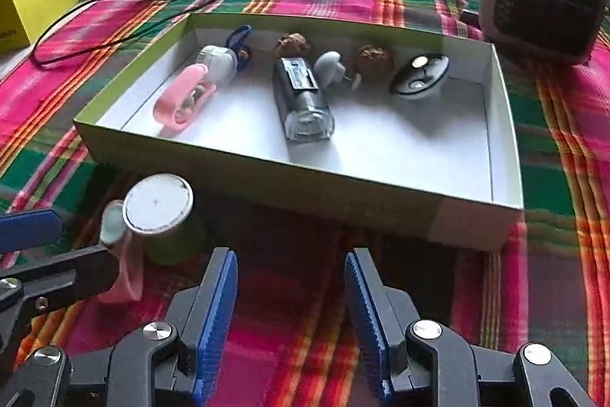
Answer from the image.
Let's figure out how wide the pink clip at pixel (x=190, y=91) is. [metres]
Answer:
0.027 m
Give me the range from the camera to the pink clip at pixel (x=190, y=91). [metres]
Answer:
0.230 m
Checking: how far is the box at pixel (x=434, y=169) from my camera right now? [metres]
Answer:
0.198 m
